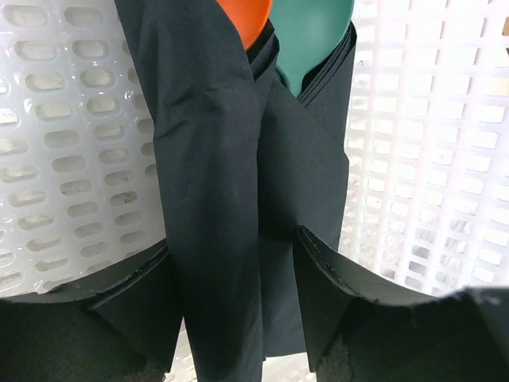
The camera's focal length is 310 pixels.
[INFO] fingertips to the utensils at pixel 248,17 along approach axis (cm): 0.7
[INFO] gripper lateral delta to the utensils at pixel 248,17 (cm; use signs: + is right): 0.4
[INFO] end effector lateral offset to the paper napkin at pixel 211,159 (cm; count right as positive): -0.6
[INFO] the white perforated basket at pixel 72,159 distance (gripper tips) (cm): 7.7
